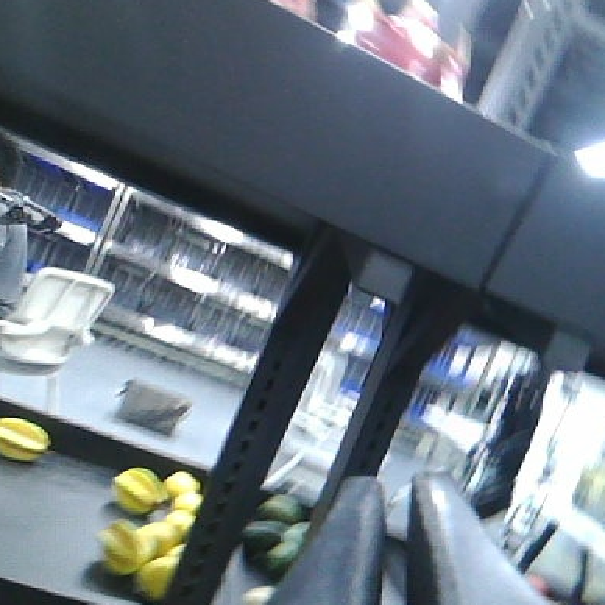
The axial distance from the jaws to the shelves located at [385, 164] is 15.4 inches.
